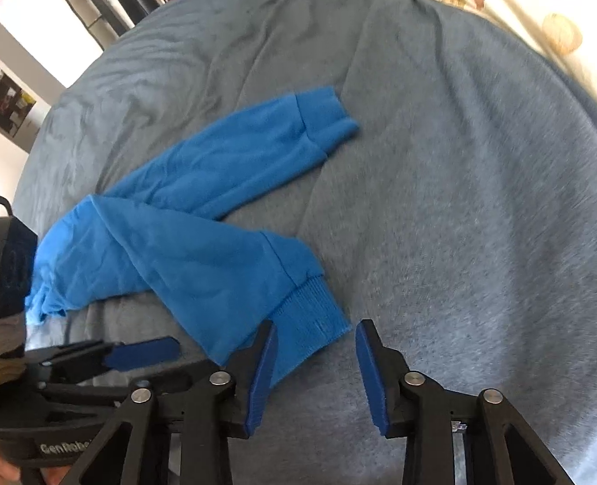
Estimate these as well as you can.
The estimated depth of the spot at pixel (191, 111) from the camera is 320mm.
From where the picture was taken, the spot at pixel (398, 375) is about 75mm away.
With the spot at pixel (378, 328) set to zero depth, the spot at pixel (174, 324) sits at 55mm.
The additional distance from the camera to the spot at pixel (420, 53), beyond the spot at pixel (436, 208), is 50mm.
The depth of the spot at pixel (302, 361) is 155mm.
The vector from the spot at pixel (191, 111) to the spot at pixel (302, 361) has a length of 338mm.
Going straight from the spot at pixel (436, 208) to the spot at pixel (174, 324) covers 224mm.
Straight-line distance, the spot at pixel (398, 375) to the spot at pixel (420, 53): 301mm.
